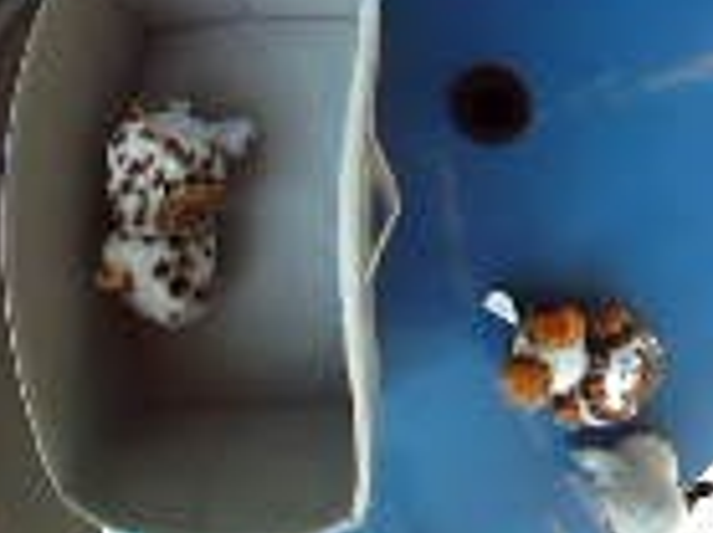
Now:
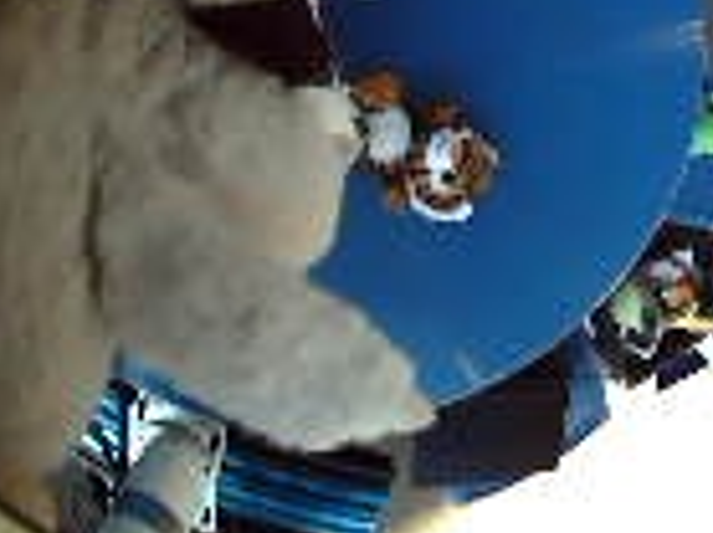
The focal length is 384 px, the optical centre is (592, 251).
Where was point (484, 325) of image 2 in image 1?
hidden
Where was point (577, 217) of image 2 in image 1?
out of view
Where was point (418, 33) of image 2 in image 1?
[563, 211]
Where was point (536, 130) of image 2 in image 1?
[683, 299]
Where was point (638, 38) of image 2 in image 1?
out of view
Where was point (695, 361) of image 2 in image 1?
out of view
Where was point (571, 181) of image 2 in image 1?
out of view
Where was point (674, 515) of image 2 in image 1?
out of view
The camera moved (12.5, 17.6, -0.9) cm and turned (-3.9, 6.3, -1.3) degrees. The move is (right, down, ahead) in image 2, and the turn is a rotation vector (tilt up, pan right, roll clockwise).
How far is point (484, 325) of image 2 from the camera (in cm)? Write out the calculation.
In image 1: hidden, so can't triangulate
Estimated depth ≈ 45.8 cm
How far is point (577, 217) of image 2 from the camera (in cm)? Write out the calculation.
In image 1: out of view, so can't triangulate
Estimated depth ≈ 51.1 cm
